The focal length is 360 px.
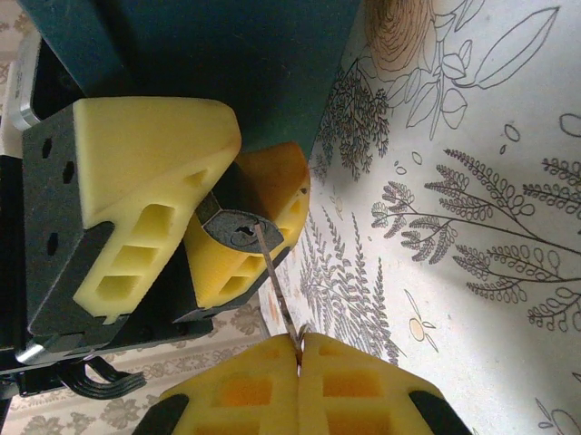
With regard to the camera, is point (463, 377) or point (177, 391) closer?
point (177, 391)

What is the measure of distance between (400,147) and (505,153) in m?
0.042

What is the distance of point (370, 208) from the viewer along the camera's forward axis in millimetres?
142

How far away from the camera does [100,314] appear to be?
0.323ft

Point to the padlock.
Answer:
(238, 234)

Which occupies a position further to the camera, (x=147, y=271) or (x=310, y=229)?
(x=310, y=229)

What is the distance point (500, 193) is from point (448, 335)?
1.87 inches

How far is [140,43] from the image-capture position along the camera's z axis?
8.4 centimetres

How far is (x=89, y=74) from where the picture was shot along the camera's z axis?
0.273 ft

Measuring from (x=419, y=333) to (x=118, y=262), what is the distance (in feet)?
0.313

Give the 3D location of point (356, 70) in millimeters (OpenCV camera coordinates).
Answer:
(24, -57, 137)

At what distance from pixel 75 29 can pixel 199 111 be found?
0.030 meters

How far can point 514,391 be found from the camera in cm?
8.1

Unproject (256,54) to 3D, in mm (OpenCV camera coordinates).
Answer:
(-10, -45, 99)

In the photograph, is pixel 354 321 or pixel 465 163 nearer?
pixel 465 163

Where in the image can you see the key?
(277, 290)

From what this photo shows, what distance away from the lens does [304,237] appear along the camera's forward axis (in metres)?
0.254

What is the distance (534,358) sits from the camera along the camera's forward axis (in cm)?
7.5

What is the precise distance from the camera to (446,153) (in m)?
0.093
